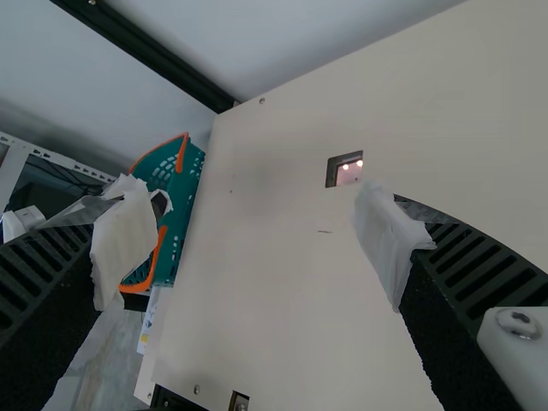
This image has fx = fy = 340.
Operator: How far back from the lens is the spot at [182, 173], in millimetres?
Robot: 749 mm
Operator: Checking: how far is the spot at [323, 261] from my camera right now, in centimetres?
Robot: 47.2 cm
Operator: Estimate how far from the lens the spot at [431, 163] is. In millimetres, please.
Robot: 410 mm
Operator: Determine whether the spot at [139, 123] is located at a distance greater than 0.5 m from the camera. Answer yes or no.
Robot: yes
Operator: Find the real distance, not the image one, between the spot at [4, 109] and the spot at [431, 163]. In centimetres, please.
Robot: 125.7 cm
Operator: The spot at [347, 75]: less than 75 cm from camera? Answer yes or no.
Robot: yes
